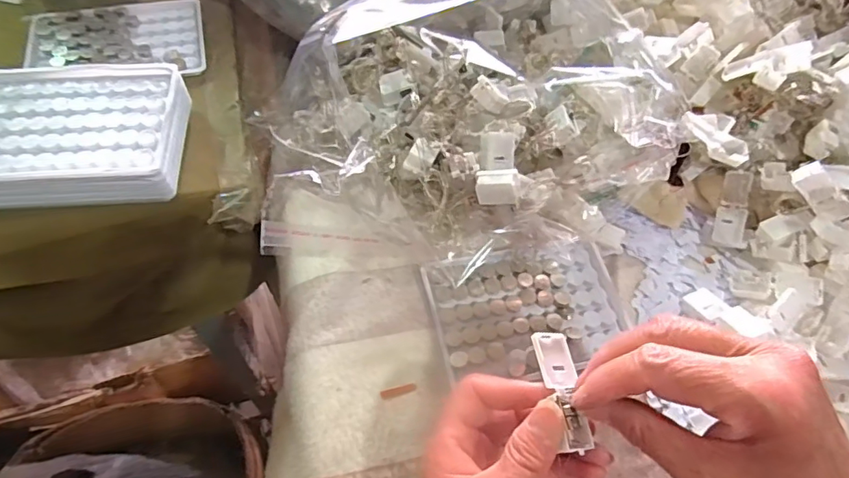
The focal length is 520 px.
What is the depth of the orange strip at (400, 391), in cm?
32.2
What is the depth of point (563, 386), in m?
0.246
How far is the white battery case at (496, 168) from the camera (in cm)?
33.0
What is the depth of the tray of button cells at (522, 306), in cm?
35.1
